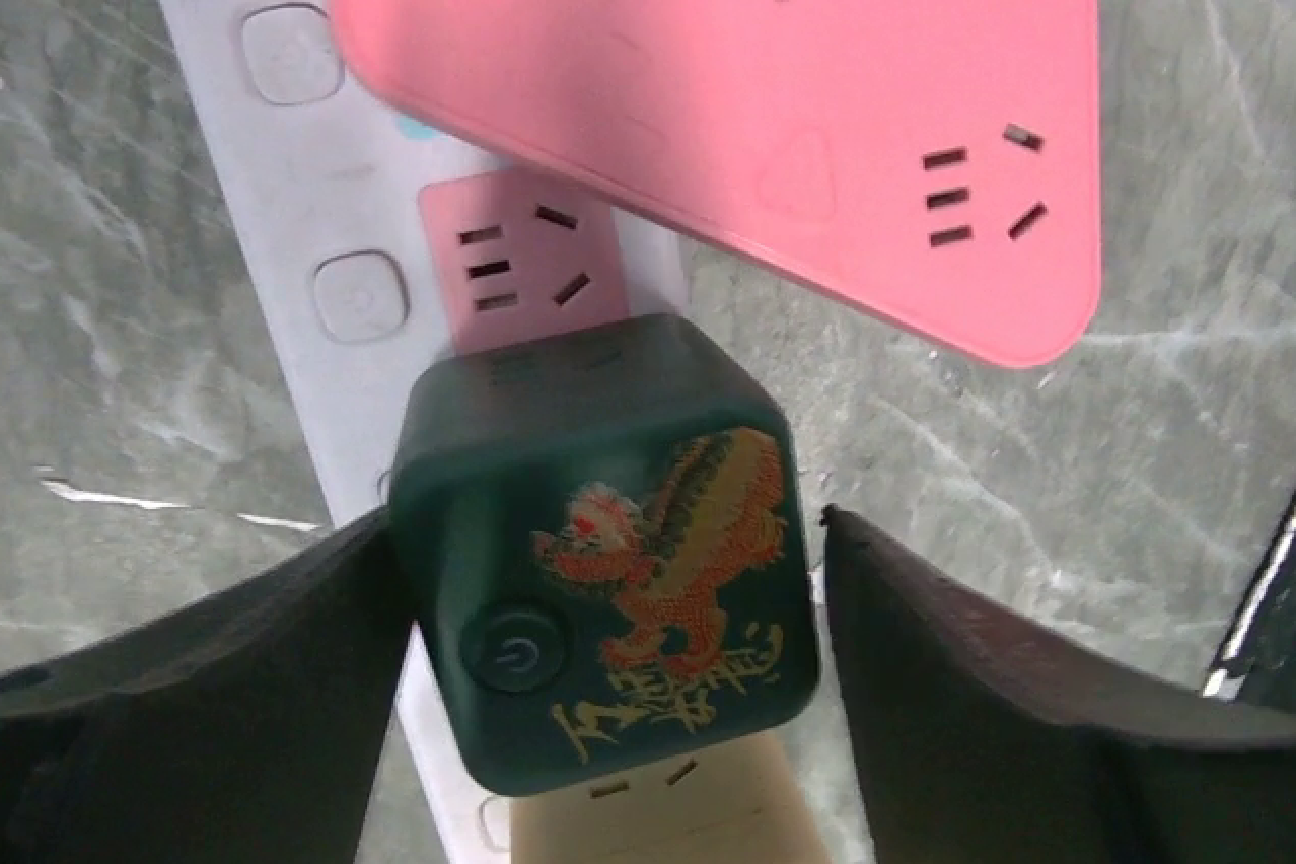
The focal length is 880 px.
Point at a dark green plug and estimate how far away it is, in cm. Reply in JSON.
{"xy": [597, 520], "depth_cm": 11.7}
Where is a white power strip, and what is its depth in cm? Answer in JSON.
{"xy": [327, 165], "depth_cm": 15.2}
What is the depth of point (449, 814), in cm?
20.1
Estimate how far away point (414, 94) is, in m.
0.122
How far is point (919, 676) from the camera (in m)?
0.097
